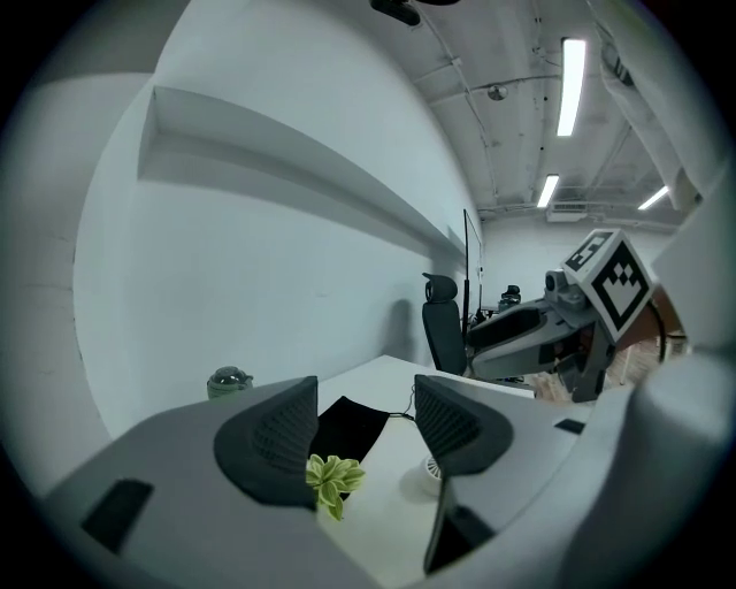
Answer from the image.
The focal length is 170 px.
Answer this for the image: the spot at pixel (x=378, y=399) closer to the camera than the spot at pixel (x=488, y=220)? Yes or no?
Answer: Yes.
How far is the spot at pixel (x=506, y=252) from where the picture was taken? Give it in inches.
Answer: About 134.9 in.
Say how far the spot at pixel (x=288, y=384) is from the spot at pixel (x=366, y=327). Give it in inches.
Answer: About 28.2 in.
